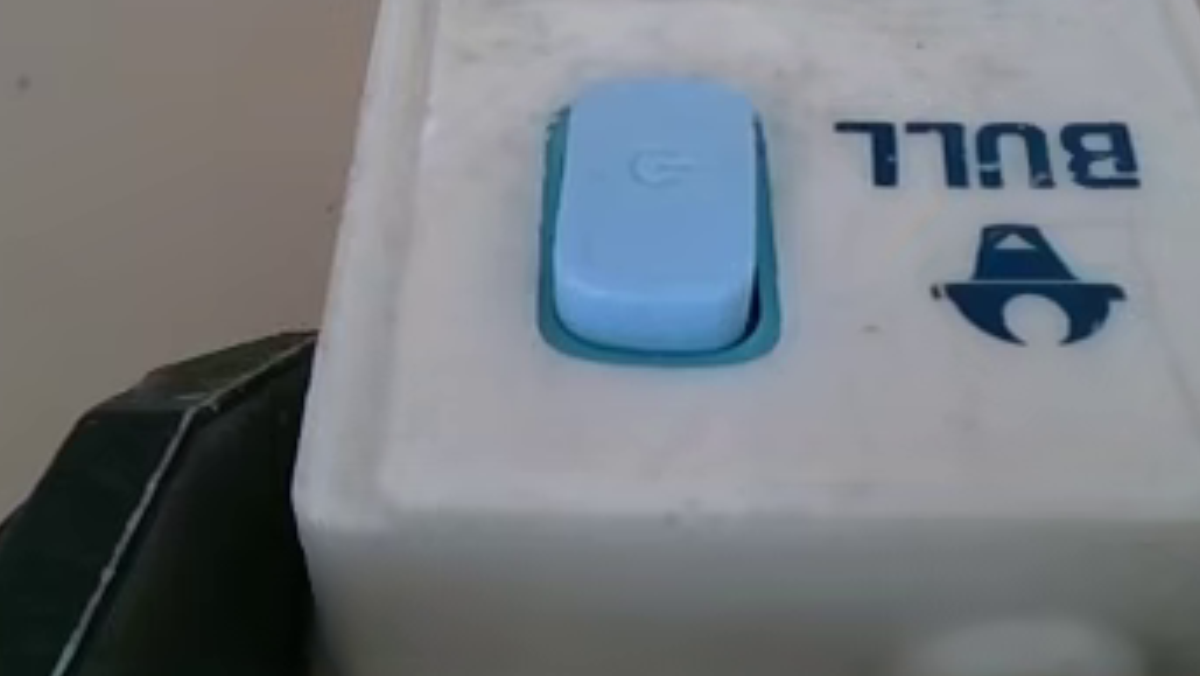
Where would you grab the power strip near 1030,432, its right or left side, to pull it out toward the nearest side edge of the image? right
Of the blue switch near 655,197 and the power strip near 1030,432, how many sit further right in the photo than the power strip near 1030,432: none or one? none
